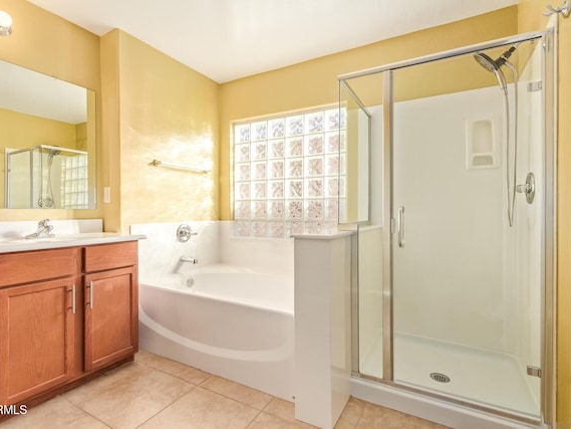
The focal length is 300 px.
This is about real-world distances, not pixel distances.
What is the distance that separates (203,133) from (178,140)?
35cm

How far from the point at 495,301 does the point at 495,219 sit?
0.54 metres

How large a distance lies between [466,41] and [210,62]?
2.02 meters

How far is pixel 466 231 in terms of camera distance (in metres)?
2.12

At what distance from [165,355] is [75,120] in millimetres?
1772

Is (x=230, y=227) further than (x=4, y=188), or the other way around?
(x=230, y=227)

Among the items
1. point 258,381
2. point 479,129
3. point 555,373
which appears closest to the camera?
point 555,373

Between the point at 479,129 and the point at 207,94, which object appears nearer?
the point at 479,129

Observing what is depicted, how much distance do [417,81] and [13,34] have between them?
98.5 inches

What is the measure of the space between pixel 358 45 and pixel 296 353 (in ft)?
7.63

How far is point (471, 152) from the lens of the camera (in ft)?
6.73

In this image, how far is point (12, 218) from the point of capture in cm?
182

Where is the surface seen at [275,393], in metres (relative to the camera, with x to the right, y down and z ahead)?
(-0.06, 0.97, 1.64)

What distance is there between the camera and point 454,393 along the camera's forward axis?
1.52 metres

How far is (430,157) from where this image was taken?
2162mm

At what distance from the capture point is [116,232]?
2.18 meters

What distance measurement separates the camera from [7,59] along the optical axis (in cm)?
180

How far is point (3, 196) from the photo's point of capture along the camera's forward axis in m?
1.77

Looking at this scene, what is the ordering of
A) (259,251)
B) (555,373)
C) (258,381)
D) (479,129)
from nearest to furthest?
(555,373), (258,381), (479,129), (259,251)

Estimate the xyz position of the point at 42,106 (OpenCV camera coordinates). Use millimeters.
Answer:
(-1614, -712, 1963)

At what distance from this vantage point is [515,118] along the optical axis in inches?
70.8

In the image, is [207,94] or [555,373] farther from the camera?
[207,94]

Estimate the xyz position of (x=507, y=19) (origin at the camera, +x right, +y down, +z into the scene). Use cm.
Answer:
(147, -130, 206)
